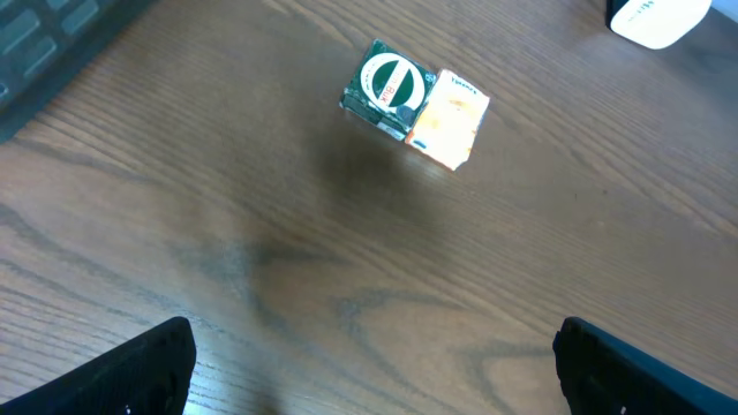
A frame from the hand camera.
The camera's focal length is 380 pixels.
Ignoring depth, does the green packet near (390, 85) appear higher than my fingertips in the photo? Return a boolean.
True
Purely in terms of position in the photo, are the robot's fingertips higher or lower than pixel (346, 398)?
Higher
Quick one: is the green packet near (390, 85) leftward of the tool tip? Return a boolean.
False
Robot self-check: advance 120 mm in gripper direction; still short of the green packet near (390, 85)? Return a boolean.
True
